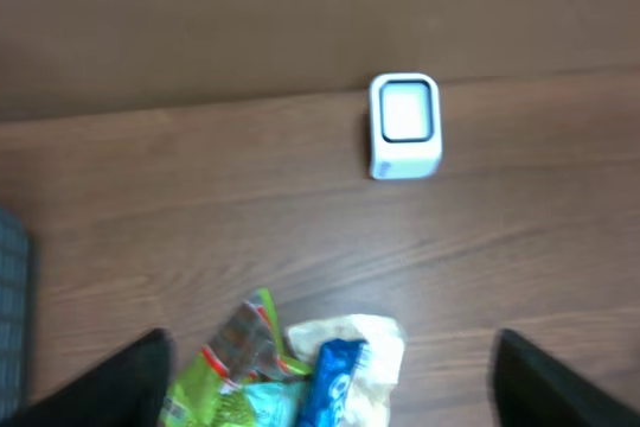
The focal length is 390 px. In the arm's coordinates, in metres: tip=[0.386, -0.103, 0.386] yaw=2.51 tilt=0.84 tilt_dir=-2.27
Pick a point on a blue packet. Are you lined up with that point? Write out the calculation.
Blue packet: pixel (331, 387)
Where the gripper would land if it went straight down: (302, 365)
Offset right in the picture ≈ 0.027 m
Offset up in the picture ≈ -0.019 m
Picture right, in the arm's axes = (cos(yaw), sin(yaw)) = (cos(2.51), sin(2.51)) = (-0.807, 0.590)
Picture up, in the arm's axes = (-sin(yaw), cos(yaw)) = (-0.590, -0.807)
Move = offset right × picture right + offset up × picture up = 0.027 × (-0.807, 0.590) + (-0.019) × (-0.590, -0.807) = (-0.011, 0.031) m
Goal = tip + move = (0.386, -0.103) + (-0.011, 0.031) = (0.375, -0.072) m
Length of the move = √((-0.011)² + 0.031²) = 0.033 m
Lined up (within 0.02 m)? 0.033 ≥ 0.02, so no
